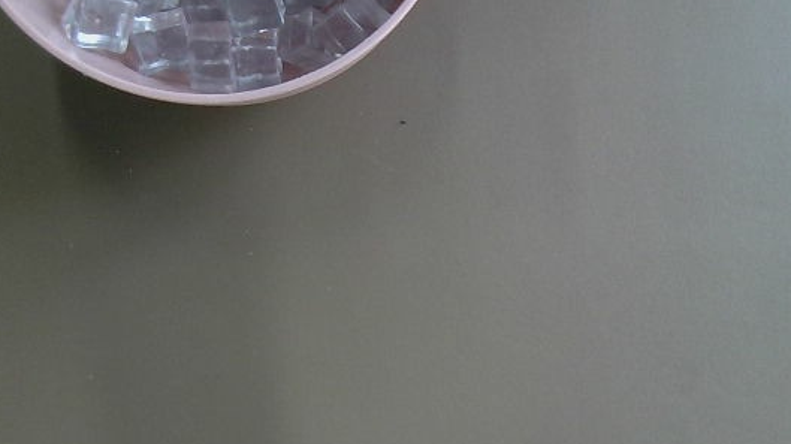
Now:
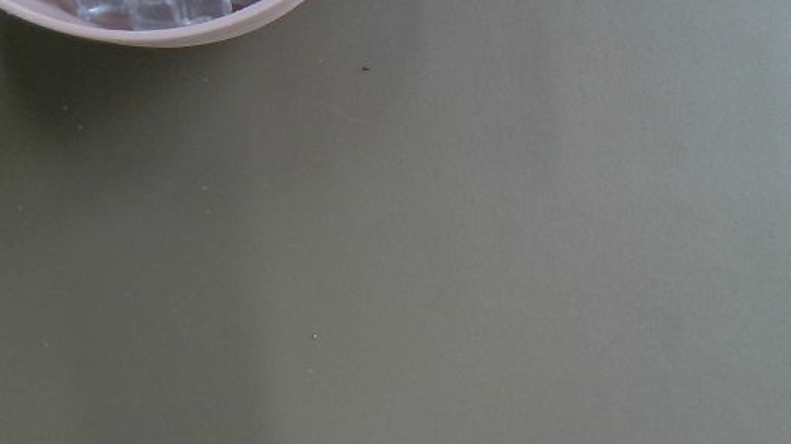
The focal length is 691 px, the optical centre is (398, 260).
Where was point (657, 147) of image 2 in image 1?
[678, 202]
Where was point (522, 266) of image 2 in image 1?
[547, 313]
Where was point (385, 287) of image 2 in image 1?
[415, 330]
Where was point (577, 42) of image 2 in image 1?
[604, 102]
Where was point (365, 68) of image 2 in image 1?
[402, 121]
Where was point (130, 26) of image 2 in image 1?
[188, 81]
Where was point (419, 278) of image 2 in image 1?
[448, 322]
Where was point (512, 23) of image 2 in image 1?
[542, 82]
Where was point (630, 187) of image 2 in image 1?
[652, 240]
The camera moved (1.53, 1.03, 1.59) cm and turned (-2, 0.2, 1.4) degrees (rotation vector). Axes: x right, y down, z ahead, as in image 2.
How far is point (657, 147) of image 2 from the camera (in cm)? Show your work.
In image 1: (678, 202)
Lens distortion: small
Without the rotation = (678, 202) rotated by (2, -0.2, -1.4) degrees = (674, 171)
Shift in y = 171 - 147 = 24 px
Pixels from centre = 171 - 260 = -89 px
Depth = (focal length * move down - pixels from centre * move ahead) / shift = (691 * 1.03 - (-89) * 1.59) / 24 = (711.73 - (-141.51)) / 24 = 853.24 / 24 = 35.6 cm
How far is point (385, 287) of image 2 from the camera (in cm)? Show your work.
In image 1: (415, 330)
Lens distortion: small
Without the rotation = (415, 330) rotated by (2, -0.2, -1.4) degrees = (414, 305)
Shift in x = 414 - 385 = 29 px
Pixels from centre = 414 - 398 = 16 px
Depth = (focal length * move right - pixels from centre * move ahead) / shift = (691 * 1.53 - 16 * 1.59) / 29 = (1057.23 - 25.44) / 29 = 1031.79 / 29 = 35.6 cm
